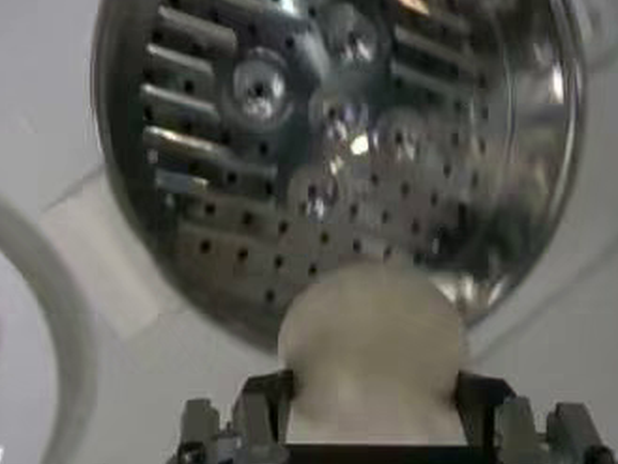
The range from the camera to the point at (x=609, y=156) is 25.1 inches.
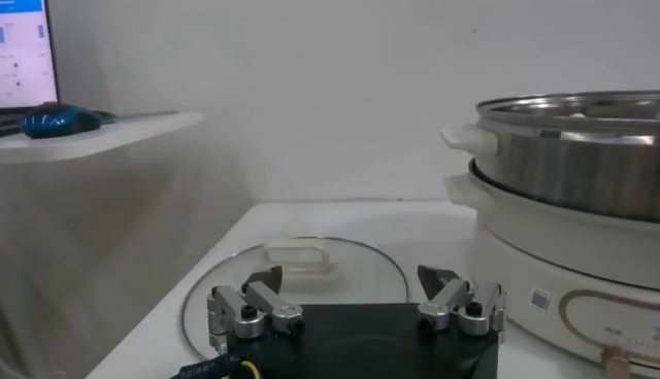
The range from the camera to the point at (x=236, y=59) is 26.1 inches.
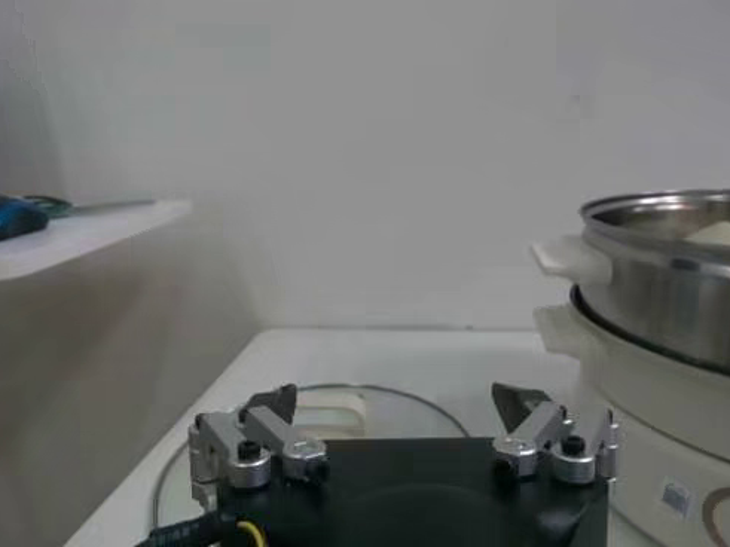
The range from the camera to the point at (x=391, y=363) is 24.7 inches.
